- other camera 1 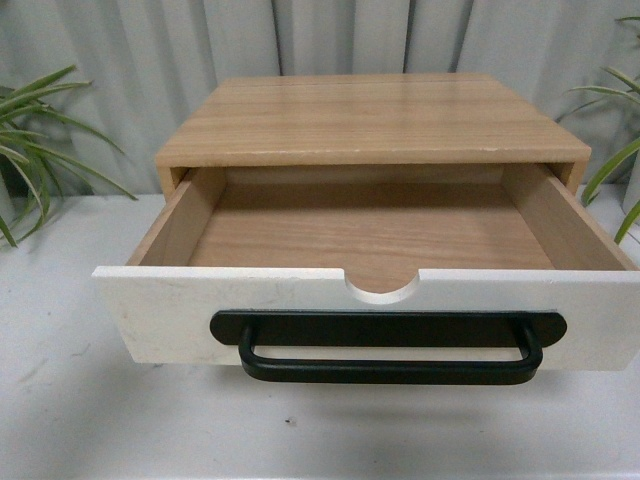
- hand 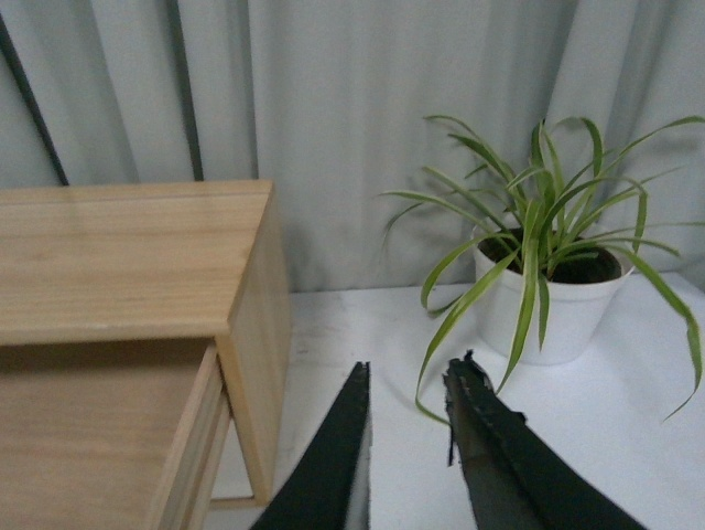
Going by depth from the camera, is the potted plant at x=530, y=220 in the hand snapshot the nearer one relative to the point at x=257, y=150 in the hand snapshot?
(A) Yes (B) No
A
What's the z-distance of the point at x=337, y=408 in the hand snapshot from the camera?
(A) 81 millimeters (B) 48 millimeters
A
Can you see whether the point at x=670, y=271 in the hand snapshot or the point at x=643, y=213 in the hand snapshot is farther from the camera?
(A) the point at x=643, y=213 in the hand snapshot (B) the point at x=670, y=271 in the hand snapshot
B
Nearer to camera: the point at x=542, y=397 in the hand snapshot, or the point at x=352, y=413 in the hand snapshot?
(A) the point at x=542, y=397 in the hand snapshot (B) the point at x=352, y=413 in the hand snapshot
B
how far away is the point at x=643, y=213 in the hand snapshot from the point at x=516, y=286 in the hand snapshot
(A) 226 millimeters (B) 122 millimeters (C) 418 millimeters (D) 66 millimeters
A
